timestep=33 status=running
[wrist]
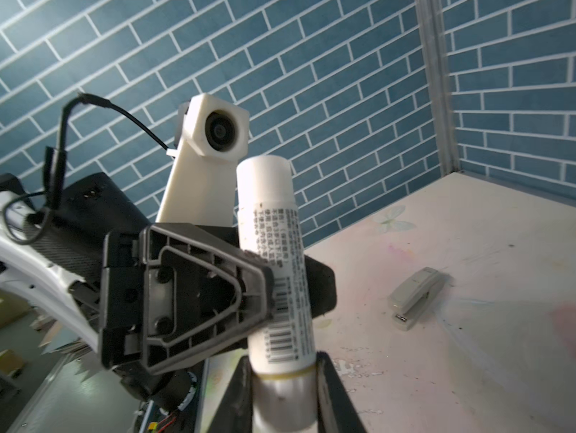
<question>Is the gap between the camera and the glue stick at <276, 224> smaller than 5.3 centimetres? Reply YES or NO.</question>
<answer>NO.</answer>
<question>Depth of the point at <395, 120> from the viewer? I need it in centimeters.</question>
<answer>I'd estimate 64.8 centimetres.</answer>
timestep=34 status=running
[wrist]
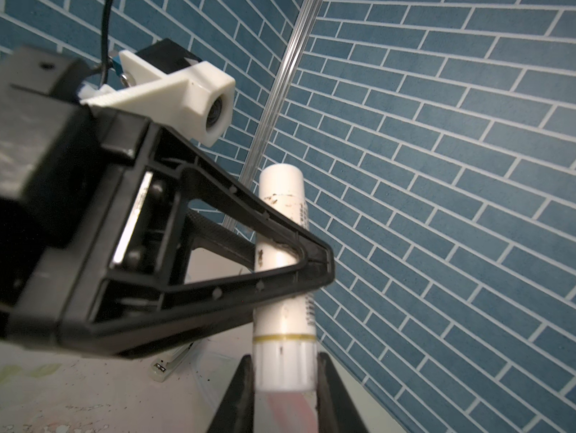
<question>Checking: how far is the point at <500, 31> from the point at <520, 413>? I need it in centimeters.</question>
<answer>About 61.2 centimetres.</answer>
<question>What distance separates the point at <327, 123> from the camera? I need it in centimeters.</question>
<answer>About 64.9 centimetres.</answer>
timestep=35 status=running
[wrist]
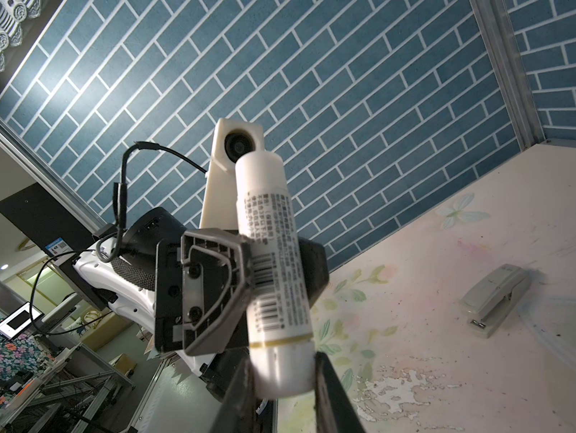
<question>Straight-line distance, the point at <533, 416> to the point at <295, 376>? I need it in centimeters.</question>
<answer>roughly 33.7 centimetres</answer>
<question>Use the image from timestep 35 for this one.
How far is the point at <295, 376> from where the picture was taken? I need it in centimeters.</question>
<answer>About 8.2 centimetres from the camera.</answer>
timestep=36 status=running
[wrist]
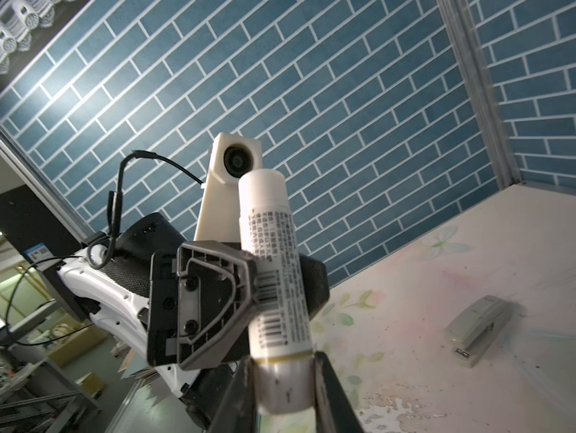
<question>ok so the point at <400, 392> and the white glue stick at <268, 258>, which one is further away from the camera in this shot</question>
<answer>That would be the point at <400, 392>.</answer>
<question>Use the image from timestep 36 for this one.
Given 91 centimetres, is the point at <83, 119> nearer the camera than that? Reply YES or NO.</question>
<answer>YES.</answer>
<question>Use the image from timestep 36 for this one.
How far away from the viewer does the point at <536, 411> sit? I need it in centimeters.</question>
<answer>That's 26.8 centimetres.</answer>
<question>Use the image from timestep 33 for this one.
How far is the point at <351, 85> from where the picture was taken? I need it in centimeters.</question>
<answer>Around 60.0 centimetres.</answer>
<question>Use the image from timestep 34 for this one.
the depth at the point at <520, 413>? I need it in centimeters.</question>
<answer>It's roughly 39.7 centimetres from the lens.</answer>
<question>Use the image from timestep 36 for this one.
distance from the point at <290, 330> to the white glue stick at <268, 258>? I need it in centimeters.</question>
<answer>Just about 2.7 centimetres.</answer>
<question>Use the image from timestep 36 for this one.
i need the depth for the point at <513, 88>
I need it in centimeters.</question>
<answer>About 53.7 centimetres from the camera.</answer>
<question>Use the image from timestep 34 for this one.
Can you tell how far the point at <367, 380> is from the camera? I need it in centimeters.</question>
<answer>Close to 54.5 centimetres.</answer>
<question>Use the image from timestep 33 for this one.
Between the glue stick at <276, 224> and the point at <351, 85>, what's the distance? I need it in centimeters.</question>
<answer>The distance is about 61.0 centimetres.</answer>
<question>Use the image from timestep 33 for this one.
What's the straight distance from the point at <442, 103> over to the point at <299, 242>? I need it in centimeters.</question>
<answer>I get 71.2 centimetres.</answer>
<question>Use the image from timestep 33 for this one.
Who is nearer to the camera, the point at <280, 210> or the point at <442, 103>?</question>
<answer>That would be the point at <280, 210>.</answer>
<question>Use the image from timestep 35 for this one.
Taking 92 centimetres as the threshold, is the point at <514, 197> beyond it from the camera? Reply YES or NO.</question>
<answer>NO.</answer>
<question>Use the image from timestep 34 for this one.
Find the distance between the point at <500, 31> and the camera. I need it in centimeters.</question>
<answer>45.5 centimetres, roughly.</answer>
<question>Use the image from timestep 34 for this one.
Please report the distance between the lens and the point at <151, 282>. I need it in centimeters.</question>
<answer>The depth is 6.1 centimetres.</answer>
